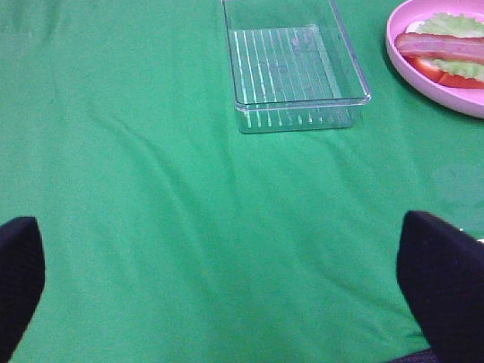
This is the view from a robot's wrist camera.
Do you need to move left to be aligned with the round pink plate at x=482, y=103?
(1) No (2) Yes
1
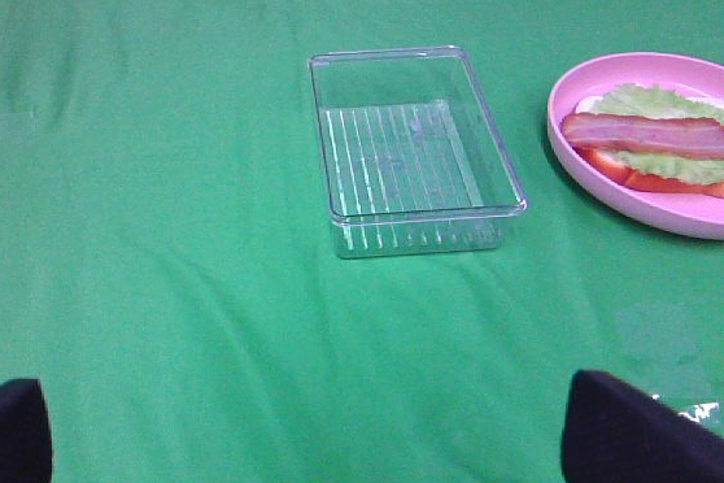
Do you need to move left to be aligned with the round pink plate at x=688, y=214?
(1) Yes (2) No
2
